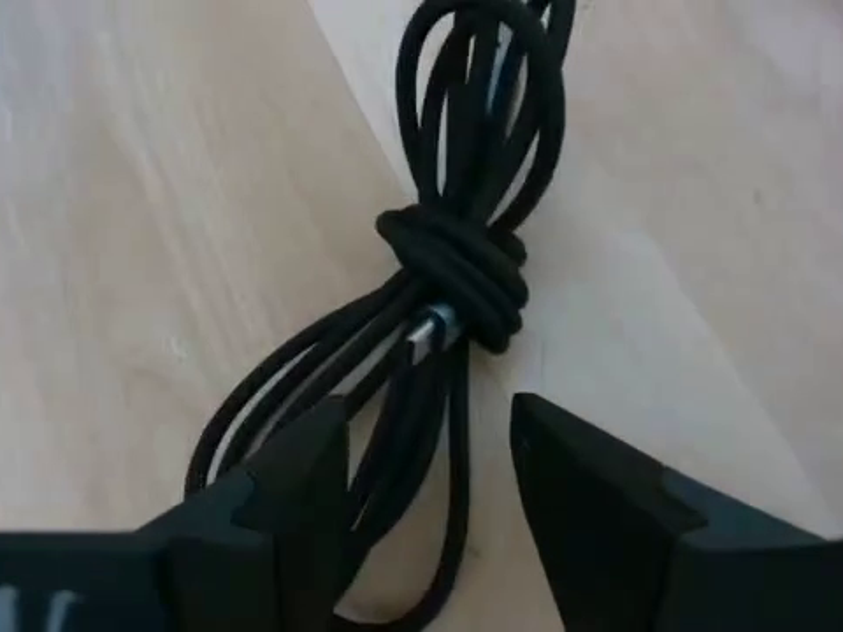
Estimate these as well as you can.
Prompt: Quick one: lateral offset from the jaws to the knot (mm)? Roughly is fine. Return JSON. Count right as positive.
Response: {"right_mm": 8}

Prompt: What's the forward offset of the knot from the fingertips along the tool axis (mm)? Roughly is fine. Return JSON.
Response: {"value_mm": 14}

